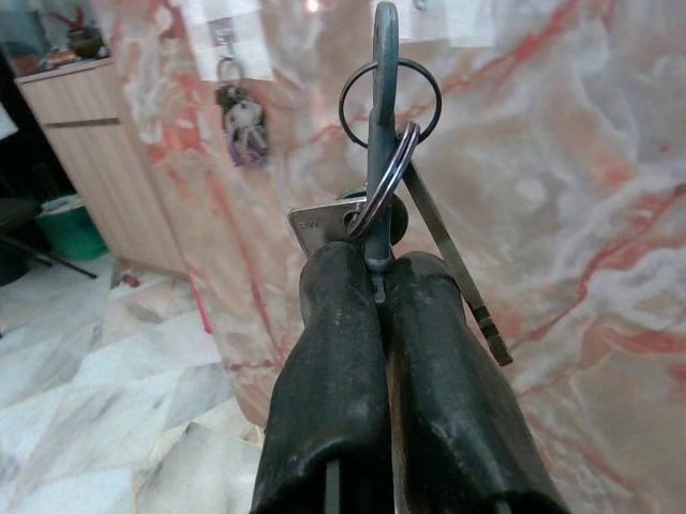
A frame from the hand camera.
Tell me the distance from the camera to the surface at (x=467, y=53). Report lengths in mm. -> 342 mm.
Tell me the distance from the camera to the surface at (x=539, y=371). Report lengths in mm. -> 452 mm.
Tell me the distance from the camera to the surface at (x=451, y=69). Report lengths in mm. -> 353 mm.
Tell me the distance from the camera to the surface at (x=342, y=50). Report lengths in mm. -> 393 mm.
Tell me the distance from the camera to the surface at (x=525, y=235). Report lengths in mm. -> 390 mm.
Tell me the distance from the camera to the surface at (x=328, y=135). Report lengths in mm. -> 443 mm.
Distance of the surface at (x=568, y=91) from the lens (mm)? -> 321 mm.
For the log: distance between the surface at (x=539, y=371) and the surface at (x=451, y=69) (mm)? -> 313 mm.
